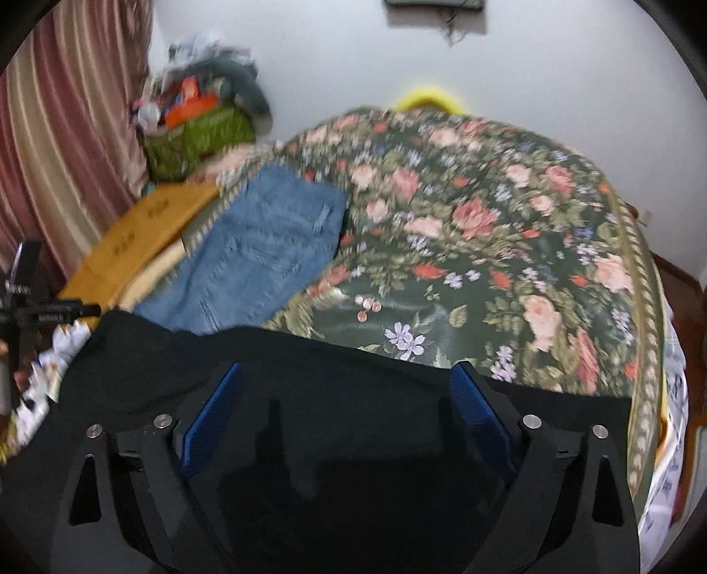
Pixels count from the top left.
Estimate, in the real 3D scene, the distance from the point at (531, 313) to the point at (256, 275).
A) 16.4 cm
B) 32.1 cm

B

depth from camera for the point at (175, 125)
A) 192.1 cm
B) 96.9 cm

B

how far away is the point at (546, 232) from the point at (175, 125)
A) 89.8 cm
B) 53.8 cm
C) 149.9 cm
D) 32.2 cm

C

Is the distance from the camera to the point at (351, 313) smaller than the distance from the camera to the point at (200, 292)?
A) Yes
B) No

A

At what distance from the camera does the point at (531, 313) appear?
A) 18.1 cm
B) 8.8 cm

A

